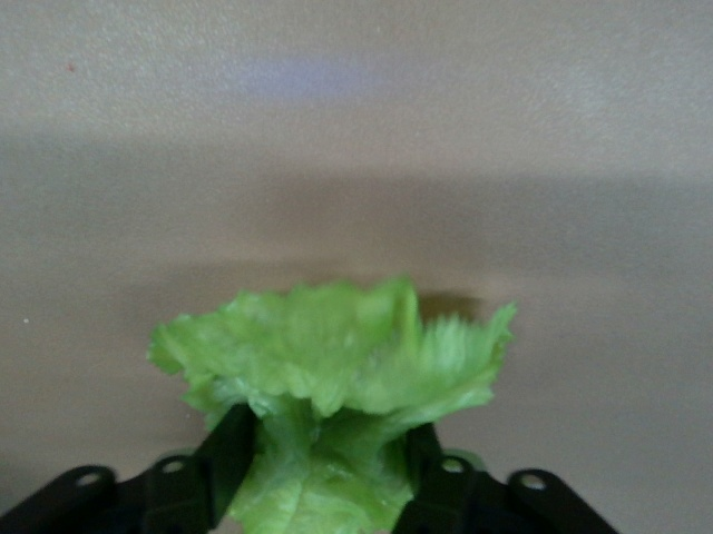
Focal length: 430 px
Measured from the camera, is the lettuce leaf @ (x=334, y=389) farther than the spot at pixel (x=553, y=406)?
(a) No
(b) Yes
a
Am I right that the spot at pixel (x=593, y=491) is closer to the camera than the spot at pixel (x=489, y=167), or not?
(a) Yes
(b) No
b
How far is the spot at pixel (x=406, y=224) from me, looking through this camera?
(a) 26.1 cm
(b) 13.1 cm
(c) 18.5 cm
b
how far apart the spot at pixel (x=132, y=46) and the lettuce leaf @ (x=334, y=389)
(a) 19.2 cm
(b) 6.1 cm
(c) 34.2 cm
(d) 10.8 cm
d
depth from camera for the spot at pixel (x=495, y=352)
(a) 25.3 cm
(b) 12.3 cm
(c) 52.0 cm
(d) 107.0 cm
b
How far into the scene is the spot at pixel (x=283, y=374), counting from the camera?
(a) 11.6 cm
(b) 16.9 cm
a
